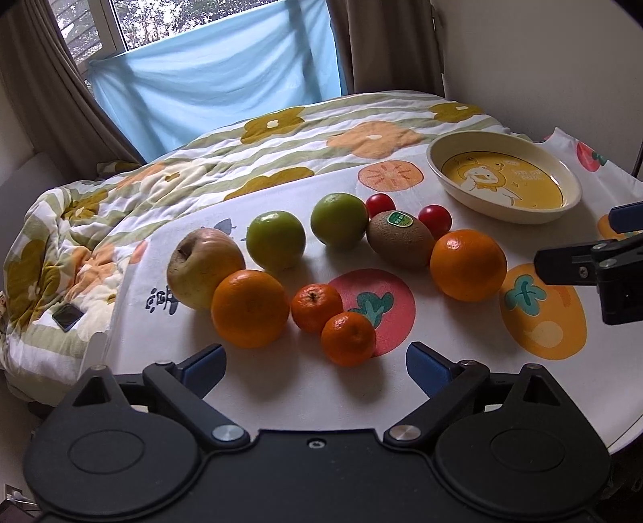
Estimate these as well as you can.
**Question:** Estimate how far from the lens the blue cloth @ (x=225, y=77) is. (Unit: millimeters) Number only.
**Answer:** 1262

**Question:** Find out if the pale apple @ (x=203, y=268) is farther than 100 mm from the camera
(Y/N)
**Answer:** Y

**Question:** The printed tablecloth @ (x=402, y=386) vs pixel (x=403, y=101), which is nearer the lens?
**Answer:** printed tablecloth @ (x=402, y=386)

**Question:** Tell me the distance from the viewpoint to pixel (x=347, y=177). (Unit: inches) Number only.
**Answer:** 15.0

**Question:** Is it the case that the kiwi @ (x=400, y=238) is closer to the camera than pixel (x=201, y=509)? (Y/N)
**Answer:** N

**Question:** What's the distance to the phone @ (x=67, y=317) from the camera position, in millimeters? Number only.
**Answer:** 611

